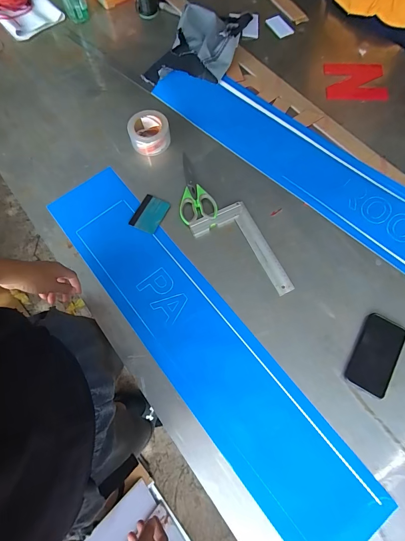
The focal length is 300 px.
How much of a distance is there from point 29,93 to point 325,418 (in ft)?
3.838

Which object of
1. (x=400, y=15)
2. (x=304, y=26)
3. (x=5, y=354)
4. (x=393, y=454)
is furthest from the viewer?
(x=304, y=26)

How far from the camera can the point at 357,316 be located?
2.171ft

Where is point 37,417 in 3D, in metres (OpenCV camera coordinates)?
(-0.161, 0.143, 0.293)

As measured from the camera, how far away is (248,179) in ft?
2.581

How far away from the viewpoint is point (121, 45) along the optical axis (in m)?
1.104

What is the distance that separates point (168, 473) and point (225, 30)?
1.594 meters

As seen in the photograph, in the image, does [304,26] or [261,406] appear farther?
[304,26]

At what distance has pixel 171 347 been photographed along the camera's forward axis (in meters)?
0.657

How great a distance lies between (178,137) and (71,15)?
666 mm

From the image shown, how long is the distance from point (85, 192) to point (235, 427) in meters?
0.664

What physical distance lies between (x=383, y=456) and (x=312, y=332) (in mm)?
256

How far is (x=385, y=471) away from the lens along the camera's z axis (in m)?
0.564

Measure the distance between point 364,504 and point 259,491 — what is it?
18.7cm

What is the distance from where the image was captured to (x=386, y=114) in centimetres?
87.4

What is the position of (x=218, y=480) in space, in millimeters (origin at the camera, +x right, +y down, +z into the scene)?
(30, 398, 570)

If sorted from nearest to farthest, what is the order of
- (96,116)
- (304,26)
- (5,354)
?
(5,354) → (96,116) → (304,26)

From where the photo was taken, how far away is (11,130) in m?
0.856

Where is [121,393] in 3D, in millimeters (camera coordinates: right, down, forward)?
(-349, 532, 1299)

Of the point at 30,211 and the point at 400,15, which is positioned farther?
the point at 400,15

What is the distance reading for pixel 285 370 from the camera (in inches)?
24.81

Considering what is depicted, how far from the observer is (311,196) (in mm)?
781
